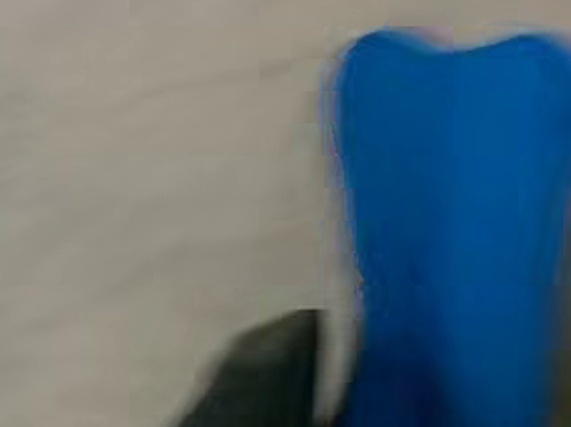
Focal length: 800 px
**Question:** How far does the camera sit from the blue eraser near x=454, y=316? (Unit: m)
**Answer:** 0.096 m

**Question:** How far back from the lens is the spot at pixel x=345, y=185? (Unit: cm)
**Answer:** 10.9 cm

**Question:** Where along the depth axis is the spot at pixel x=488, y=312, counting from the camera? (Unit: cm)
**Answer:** 9.4 cm

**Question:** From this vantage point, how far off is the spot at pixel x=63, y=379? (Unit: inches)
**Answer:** 5.1 in

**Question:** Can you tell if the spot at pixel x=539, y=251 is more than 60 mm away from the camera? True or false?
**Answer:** true

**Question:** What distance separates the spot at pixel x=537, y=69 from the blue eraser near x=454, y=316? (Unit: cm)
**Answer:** 3.2 cm

